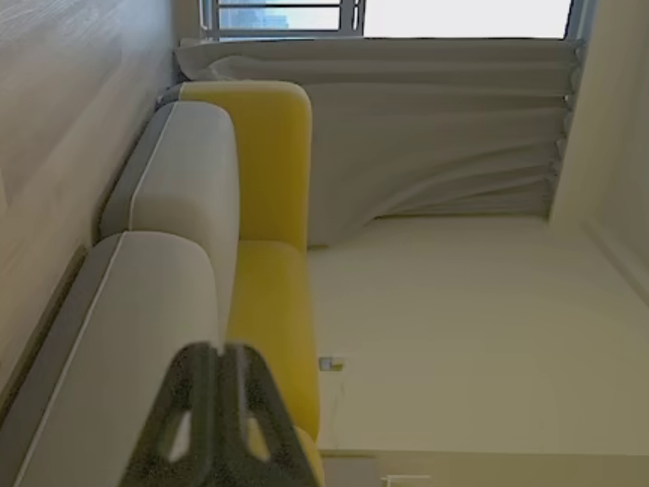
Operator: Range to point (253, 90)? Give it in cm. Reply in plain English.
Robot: It's 305 centimetres away.
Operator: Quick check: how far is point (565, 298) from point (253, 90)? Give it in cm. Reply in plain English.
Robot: About 174 centimetres, straight-line.
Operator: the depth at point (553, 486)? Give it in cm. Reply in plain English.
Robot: Roughly 264 centimetres.
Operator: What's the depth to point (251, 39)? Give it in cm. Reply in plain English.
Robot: Around 368 centimetres.
